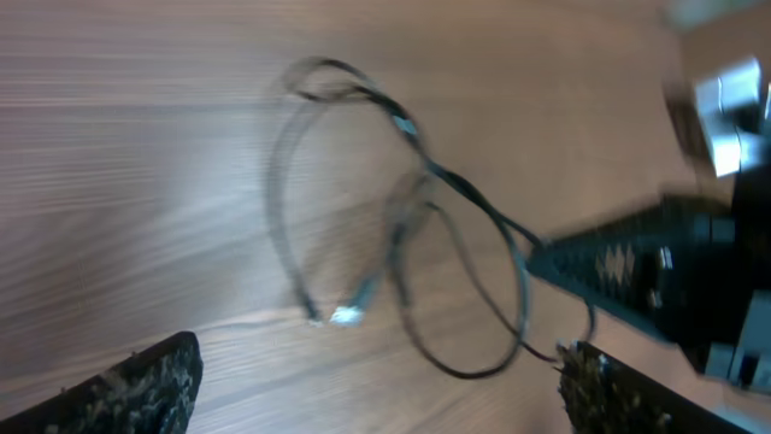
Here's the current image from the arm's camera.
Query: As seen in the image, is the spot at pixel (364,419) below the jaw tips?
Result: yes
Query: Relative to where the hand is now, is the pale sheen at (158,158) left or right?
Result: left
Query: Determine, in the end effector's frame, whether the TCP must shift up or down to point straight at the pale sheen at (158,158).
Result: down
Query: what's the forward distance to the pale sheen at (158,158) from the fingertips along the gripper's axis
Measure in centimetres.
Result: roughly 28 cm
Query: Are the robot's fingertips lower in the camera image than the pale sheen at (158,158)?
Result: yes
